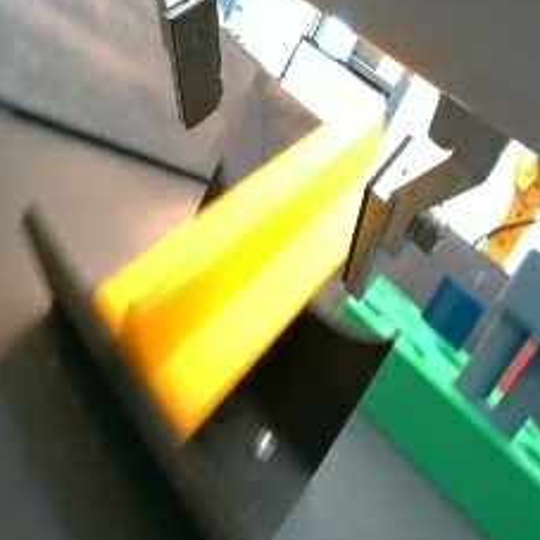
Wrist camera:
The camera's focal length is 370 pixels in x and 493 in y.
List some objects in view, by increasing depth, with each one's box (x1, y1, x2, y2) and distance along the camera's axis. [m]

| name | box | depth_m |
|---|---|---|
| yellow plastic beam | [95, 124, 383, 440] | 0.125 |
| blue plastic block | [423, 276, 485, 350] | 0.423 |

